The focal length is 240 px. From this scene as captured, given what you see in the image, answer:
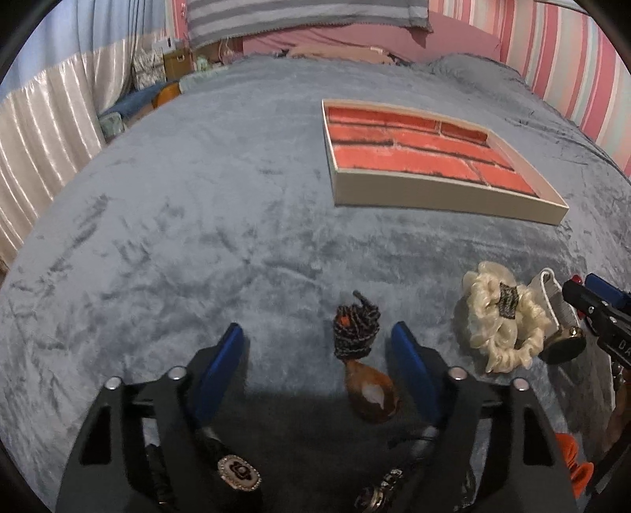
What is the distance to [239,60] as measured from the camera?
1.131 meters

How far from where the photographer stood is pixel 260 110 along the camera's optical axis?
38.7 centimetres

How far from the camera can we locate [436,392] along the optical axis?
2.53 inches

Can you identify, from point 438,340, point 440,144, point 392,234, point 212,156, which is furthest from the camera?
point 440,144

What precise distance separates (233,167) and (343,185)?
0.441ft

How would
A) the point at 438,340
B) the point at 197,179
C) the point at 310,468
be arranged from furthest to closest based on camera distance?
the point at 197,179
the point at 438,340
the point at 310,468

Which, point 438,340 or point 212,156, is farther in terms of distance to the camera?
point 212,156

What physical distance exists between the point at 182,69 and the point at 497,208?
7.339 ft

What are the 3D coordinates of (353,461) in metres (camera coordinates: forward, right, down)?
(0.091, 0.019, 0.103)

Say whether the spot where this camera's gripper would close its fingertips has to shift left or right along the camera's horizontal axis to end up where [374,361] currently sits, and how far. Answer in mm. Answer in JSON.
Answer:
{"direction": "right", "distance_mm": 32}

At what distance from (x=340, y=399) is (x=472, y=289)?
95 mm

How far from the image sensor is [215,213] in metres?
0.198

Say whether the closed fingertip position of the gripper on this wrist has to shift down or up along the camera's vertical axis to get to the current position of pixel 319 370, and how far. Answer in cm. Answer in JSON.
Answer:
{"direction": "down", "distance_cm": 2.5}

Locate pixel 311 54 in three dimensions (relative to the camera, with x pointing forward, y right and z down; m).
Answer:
(1.120, -0.030, -1.275)

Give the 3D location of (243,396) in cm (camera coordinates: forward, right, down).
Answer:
(11.1, -3.9, 7.4)

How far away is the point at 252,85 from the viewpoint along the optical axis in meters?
0.556

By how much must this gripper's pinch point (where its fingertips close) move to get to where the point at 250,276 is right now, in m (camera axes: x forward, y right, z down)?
(0.029, -0.044, -0.023)

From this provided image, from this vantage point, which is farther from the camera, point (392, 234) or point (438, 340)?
point (392, 234)

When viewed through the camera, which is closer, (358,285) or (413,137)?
(358,285)

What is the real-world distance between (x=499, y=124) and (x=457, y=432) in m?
0.817

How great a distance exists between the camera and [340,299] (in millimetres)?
149

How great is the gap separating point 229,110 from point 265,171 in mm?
288

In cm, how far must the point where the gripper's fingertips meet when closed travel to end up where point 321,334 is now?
1.0

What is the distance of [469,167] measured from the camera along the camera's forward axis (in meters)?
0.273

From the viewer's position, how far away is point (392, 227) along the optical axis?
0.620 feet

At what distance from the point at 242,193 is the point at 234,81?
703 mm

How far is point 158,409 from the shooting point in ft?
0.167
